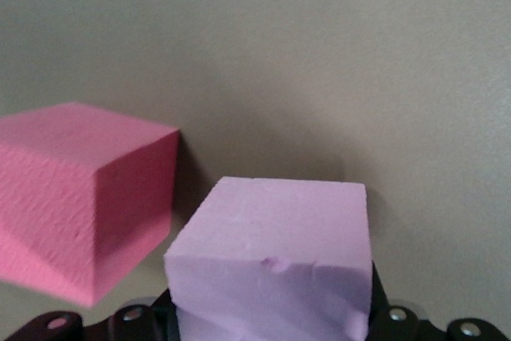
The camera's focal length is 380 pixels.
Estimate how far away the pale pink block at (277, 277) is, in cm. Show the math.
Real size ≈ 6.1 cm
Edges: (168, 277), (371, 277)
Size in pixels = 371 - 168 = 203 px
Distance = focal length · real size / size in pixels = 380 · 6.1 / 203 = 11.4 cm
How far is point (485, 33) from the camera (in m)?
0.151
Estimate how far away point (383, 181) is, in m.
0.174
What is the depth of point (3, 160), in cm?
13.5
